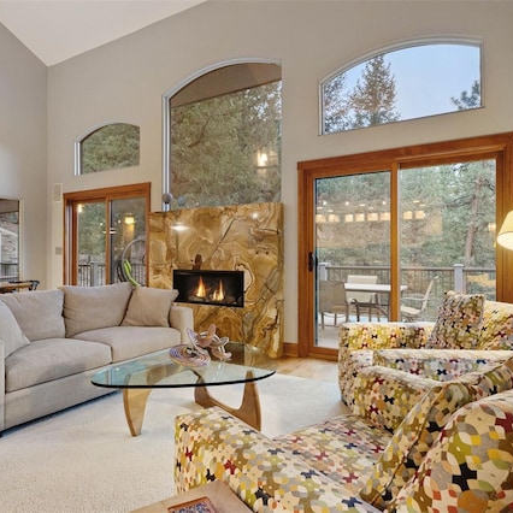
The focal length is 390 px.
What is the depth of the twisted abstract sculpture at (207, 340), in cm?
281.4
